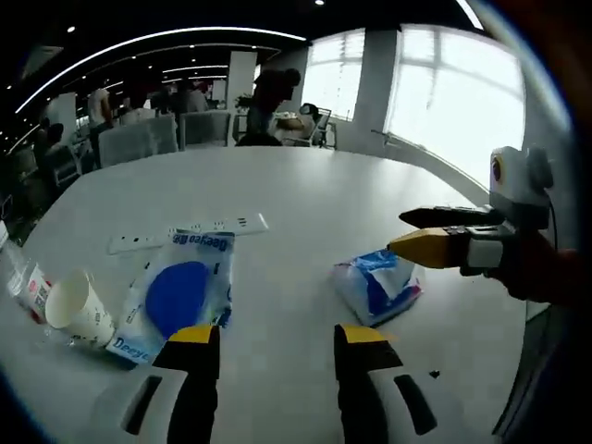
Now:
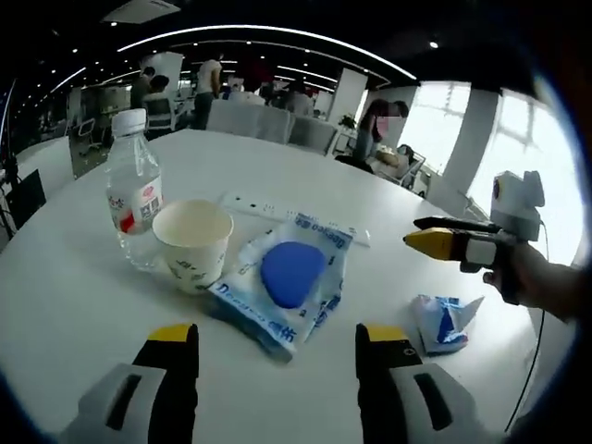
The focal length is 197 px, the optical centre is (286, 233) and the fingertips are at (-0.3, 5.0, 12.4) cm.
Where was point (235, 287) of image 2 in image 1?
[128, 337]
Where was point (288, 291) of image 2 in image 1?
[176, 322]
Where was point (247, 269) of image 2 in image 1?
[134, 315]
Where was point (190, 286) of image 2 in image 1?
[95, 349]
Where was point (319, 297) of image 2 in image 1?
[209, 315]
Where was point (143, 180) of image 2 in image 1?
[24, 278]
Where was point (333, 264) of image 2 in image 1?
[218, 272]
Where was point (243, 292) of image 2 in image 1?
[137, 339]
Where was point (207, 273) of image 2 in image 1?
[98, 335]
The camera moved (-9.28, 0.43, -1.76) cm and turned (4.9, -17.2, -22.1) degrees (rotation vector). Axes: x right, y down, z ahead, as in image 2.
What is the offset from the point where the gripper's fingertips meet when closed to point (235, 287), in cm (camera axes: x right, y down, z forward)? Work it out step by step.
Match in image 1: (128, 337)
Lens distortion: too large to triangulate
Estimated depth ≈ 18.8 cm
Right of the camera ≈ -5.2 cm
Down from the camera ≈ 5.4 cm
Offset = (right, down, depth) − fingertips = (-5.2, 5.4, 18.8) − (-0.3, 5.0, 12.4) = (-4.9, 0.4, 6.4) cm
Would closing now pinch that exact spot? no
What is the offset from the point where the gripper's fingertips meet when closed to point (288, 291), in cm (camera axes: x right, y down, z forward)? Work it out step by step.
Match in image 1: (176, 322)
Lens distortion: too large to triangulate
Estimated depth ≈ 20.2 cm
Right of the camera ≈ 0.1 cm
Down from the camera ≈ 6.2 cm
Offset = (right, down, depth) − fingertips = (0.1, 6.2, 20.2) − (-0.3, 5.0, 12.4) = (0.4, 1.2, 7.8) cm
Would closing now pinch that exact spot? no
